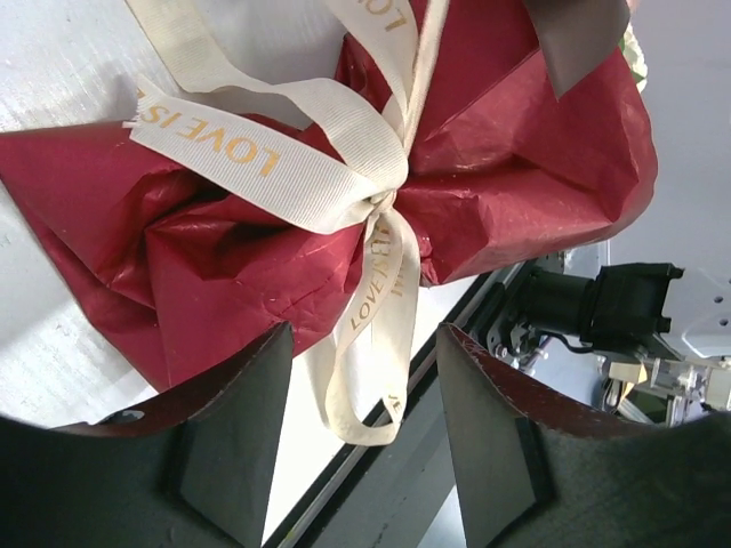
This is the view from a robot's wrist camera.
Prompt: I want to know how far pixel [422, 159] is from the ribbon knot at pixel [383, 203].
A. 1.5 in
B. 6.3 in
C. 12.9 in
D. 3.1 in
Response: A

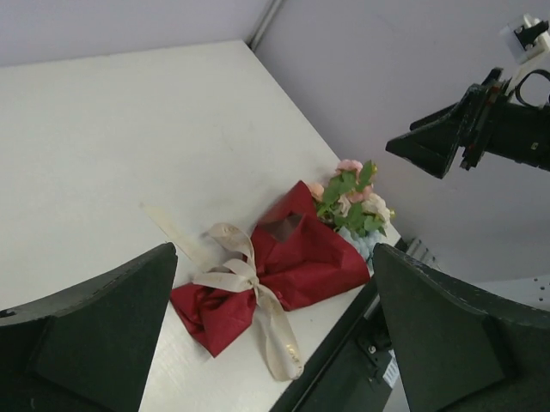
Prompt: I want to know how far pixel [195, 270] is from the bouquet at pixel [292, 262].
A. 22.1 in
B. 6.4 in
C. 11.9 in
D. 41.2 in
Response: B

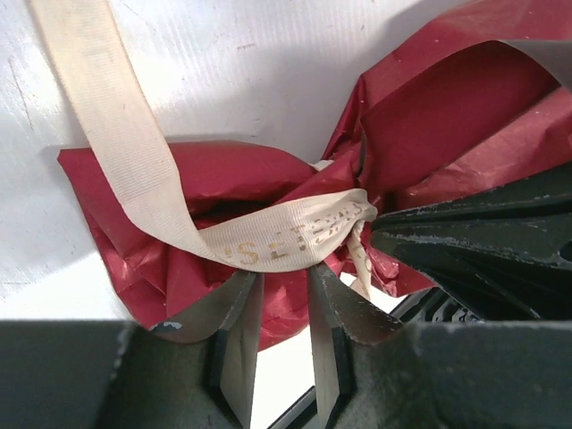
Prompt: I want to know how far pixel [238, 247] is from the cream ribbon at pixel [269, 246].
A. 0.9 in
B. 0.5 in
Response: B

